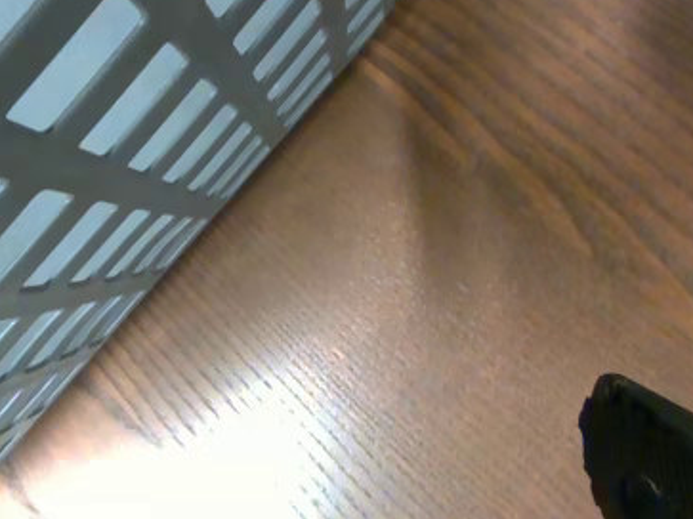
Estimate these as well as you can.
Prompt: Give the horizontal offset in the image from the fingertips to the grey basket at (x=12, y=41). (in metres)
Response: Should be 0.035 metres left.

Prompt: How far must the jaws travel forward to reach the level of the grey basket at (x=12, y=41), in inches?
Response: Looks like 0.5 inches.

